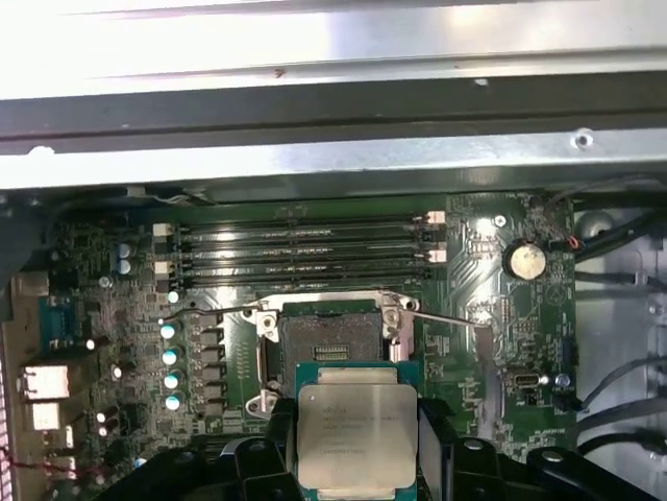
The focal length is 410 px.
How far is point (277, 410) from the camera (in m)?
0.15
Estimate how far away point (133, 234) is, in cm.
23.9
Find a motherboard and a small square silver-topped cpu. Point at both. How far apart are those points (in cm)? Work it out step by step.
Motherboard: at (183, 313), depth ≈ 24.0 cm
Small square silver-topped cpu: at (355, 428), depth ≈ 14.8 cm
Gap across the image ≈ 9.9 cm
Depth gap = 24.0 - 14.8 = 9.2 cm
Total distance = √(gap across the image² + depth gap²) = √(9.9² + 9.2²) = 13.5 cm
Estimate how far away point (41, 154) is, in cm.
8.8
